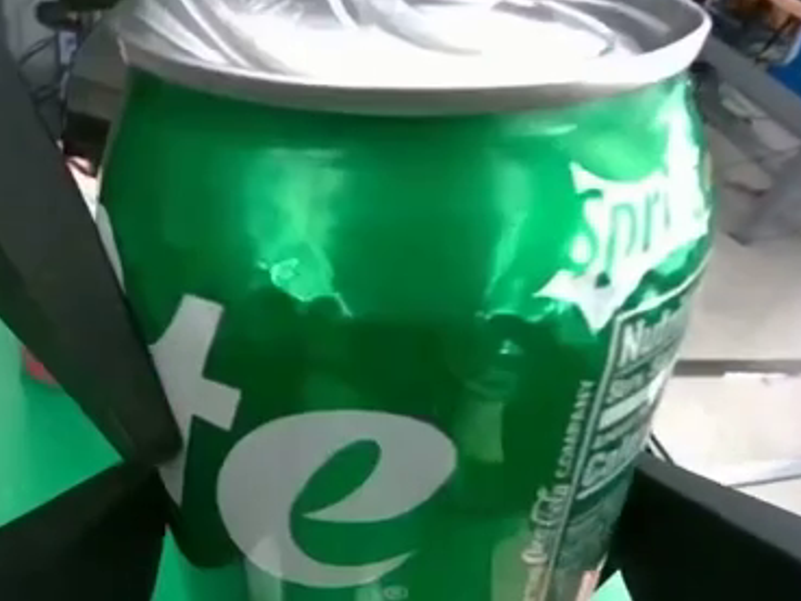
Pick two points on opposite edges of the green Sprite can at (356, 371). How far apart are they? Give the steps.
Real span ≈ 5.5 cm
Edges: (159, 371), (669, 371)
Span in the image = 669 - 159 = 510 px
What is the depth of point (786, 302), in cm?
261.1
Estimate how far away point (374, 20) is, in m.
0.068
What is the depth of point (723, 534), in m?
0.079
